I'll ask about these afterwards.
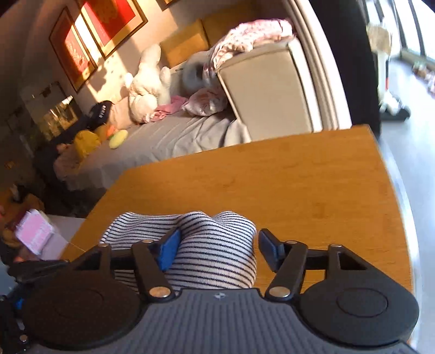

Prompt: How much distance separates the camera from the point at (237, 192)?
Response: 267 mm

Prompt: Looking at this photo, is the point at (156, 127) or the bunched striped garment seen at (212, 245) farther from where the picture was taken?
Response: The point at (156, 127)

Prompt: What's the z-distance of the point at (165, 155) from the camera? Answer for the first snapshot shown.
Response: 894 mm

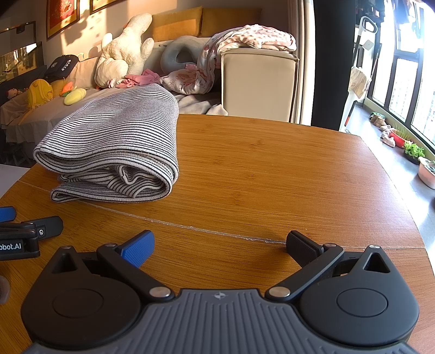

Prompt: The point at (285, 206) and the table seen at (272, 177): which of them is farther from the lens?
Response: The table seen at (272, 177)

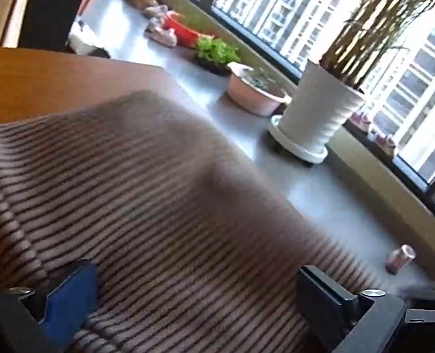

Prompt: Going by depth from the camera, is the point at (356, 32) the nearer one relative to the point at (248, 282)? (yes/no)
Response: No

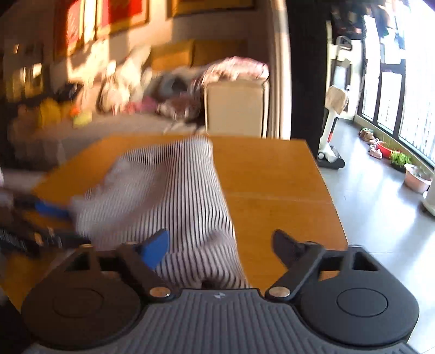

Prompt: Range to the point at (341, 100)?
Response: 1286 mm

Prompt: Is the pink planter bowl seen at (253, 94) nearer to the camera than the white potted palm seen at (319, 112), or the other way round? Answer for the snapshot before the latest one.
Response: The white potted palm

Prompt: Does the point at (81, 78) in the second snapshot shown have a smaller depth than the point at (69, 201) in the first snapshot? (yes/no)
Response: Yes

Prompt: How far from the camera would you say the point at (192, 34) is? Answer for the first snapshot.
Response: 1122 mm

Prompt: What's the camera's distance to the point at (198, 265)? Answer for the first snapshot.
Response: 103 mm

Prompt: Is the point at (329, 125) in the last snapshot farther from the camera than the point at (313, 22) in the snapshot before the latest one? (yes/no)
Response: No

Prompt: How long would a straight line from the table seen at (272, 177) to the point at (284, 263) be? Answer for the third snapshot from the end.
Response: 109 mm

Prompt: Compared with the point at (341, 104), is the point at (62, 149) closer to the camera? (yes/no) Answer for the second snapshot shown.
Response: Yes

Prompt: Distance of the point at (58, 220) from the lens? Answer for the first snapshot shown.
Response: 927 mm

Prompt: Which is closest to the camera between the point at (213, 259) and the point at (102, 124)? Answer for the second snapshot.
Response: The point at (213, 259)

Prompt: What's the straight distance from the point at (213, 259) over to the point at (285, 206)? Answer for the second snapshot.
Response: 87 mm

